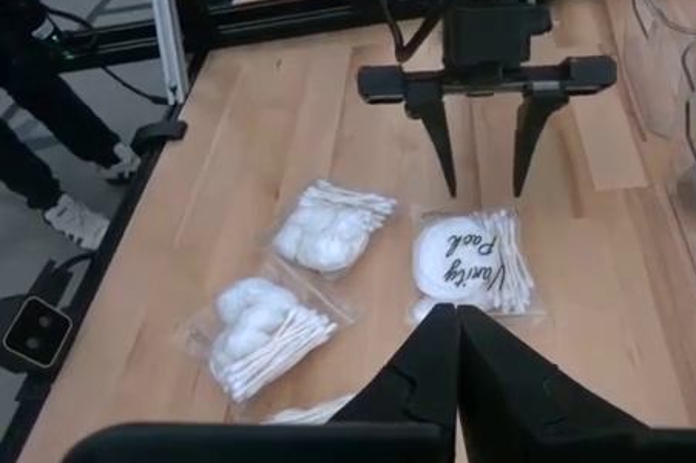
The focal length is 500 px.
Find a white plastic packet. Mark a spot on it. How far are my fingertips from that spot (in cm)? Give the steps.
Where the fingertips would meet: pixel (465, 323), depth ≈ 10.9 cm
White plastic packet: pixel (321, 235), depth ≈ 39.3 cm
Ahead = object depth - fingertip depth = 39.3 - 10.9 = 28.4 cm
Right of the fingertips ≈ -8.5 cm
Down from the fingertips ≈ -2.0 cm
Straight-line distance = √(ahead² + right² + down²) = √(28.4² + (-8.5)² + (-2.0)²) = 29.7 cm
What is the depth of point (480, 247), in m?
0.355
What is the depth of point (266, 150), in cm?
50.4
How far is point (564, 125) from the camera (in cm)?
45.7
